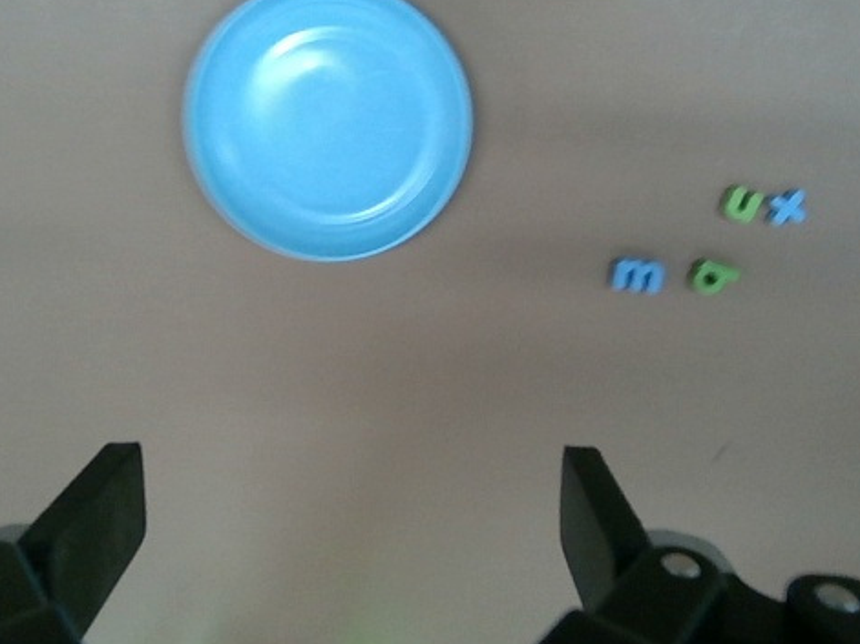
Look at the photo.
Fill the blank with right or left so the sentence is correct for the camera view: 'The gripper is not to the ___ of the blue letter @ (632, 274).'
Answer in JSON.
Answer: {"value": "right"}
From the camera's view, which way should the gripper move to get away from the blue letter: right or left? Answer in JSON.
Answer: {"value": "left"}
